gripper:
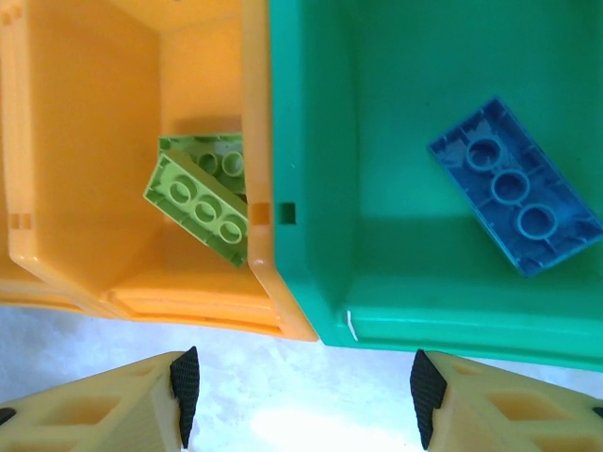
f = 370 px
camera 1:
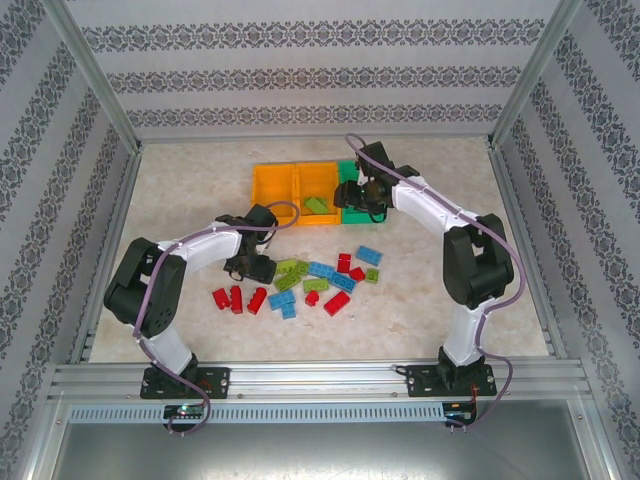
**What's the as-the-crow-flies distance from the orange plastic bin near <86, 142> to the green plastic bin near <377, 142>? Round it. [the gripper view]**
0.14 meters

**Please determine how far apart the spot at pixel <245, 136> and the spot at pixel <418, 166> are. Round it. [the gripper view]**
0.09 meters

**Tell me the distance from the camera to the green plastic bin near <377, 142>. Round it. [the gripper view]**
0.18 meters

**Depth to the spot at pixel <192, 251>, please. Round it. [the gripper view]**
0.22 meters

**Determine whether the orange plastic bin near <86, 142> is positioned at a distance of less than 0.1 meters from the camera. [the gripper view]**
no

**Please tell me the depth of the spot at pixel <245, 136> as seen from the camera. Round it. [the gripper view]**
0.12 meters

